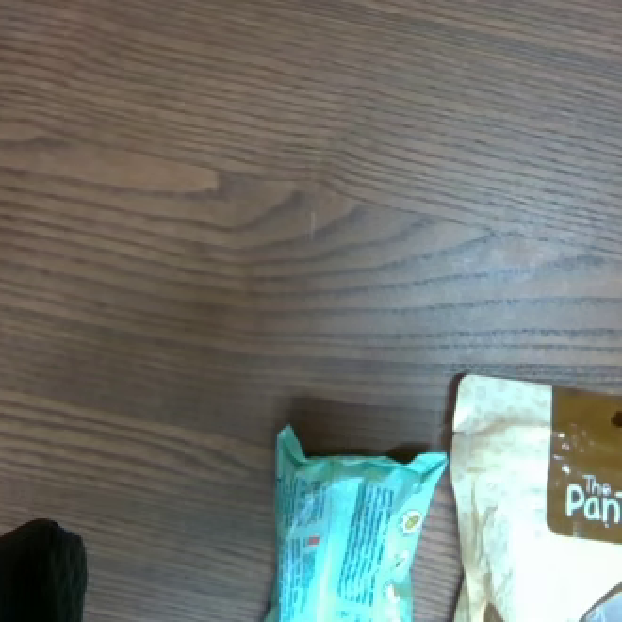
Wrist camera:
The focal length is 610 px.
Q: If the image were rotated 180 degrees, which side of the teal packet at (351, 500) would the PanTree pouch at (589, 472) be on, left or right?
A: left
Q: If a tool sweeps the PanTree pouch at (589, 472) leftward in the camera image, does the PanTree pouch at (589, 472) get closer to the teal packet at (351, 500)?
A: yes
